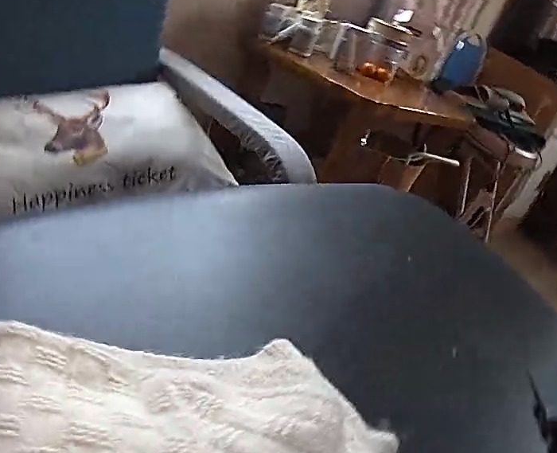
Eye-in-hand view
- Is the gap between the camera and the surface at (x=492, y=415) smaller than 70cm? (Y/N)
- Y
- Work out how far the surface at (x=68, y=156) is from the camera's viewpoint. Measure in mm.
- 716mm
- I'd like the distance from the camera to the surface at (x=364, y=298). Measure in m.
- 0.484m
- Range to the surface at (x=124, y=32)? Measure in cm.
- 90.1cm
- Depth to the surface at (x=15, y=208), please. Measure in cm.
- 64.9cm
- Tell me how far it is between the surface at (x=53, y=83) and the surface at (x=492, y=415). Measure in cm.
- 89.2cm
